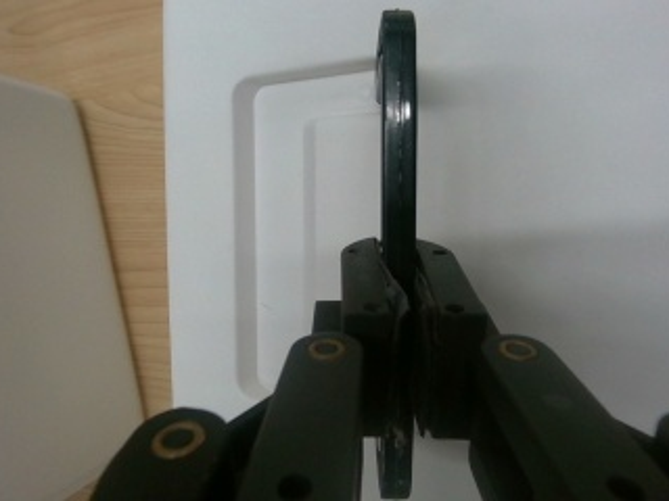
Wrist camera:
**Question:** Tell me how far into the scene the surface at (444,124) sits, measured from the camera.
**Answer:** 17.3 cm

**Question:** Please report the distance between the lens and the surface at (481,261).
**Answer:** 17.3 cm

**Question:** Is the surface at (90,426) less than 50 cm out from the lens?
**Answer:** yes

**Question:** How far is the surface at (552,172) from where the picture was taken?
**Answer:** 16.1 cm

